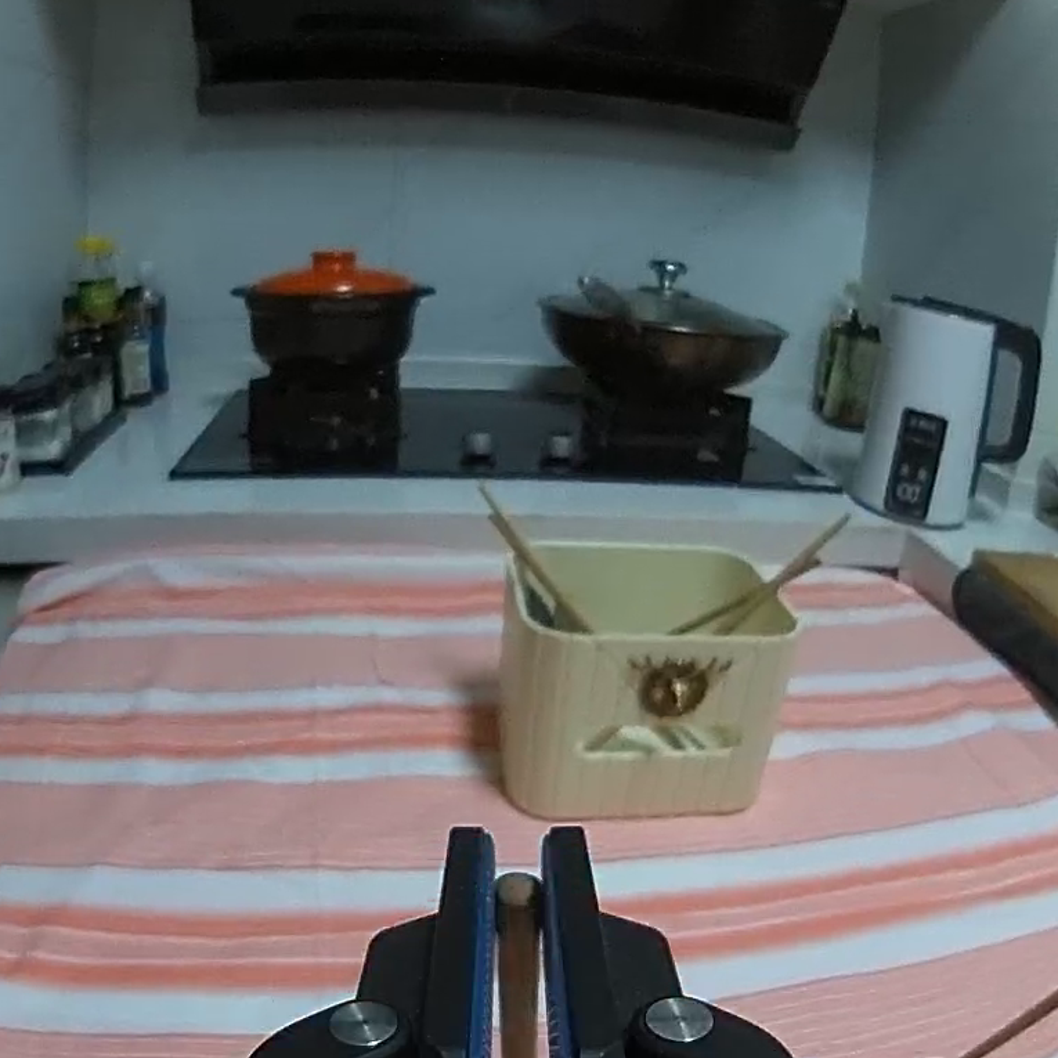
Should a centred tool travel towards or away from the right side of the frame to grab the orange-and-white striped cloth at (212, 766)?
A. towards B. away from
Answer:
B
With the gripper at the image centre, which of its sides is more likely to bump the orange-and-white striped cloth at (212, 766), left or right?
A. right B. left
Answer:
B
